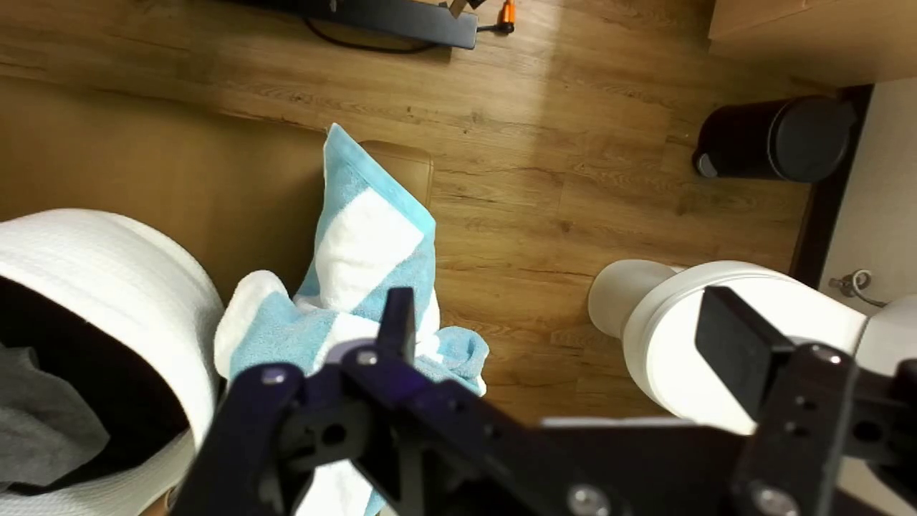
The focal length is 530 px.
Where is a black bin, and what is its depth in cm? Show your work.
Location: (774, 140)
Edge pixels: (772, 179), (777, 100)
Apparent size = √((777 - 772)² + (179 - 100)²) = 79 px
Physical size ≈ 18.5 cm
Depth = focal length × physical size / apparent size = 530 × 18.5 / 79 = 124.1 cm
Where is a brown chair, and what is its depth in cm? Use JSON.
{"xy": [179, 165], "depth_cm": 78.4}
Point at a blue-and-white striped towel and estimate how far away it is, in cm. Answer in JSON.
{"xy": [372, 236], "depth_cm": 63.8}
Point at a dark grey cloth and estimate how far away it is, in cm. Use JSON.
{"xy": [44, 423], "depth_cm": 62.6}
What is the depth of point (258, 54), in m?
1.172
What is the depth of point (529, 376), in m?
1.504
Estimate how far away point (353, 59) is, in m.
1.222
